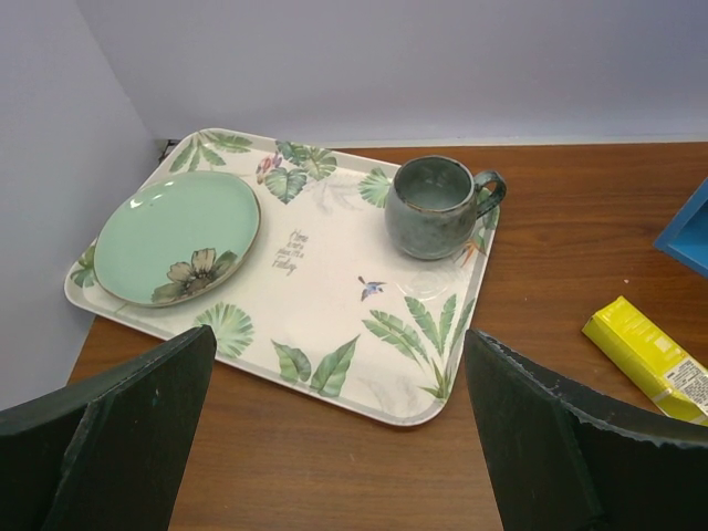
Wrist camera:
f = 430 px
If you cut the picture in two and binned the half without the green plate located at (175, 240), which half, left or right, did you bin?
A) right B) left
A

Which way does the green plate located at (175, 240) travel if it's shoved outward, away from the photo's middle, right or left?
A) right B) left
B

